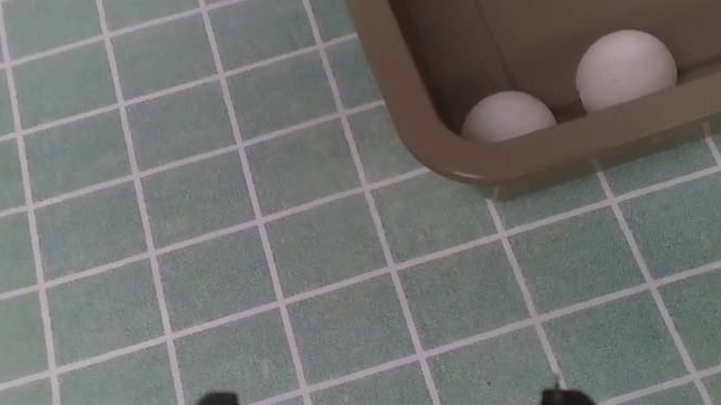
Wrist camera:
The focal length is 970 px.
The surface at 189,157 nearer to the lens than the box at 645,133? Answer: No.
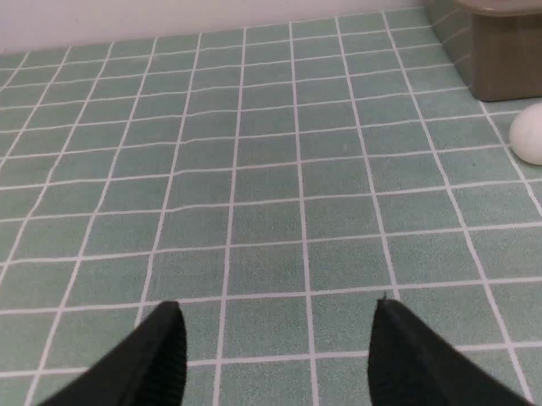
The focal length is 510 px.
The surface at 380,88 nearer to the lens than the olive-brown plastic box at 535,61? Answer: No.
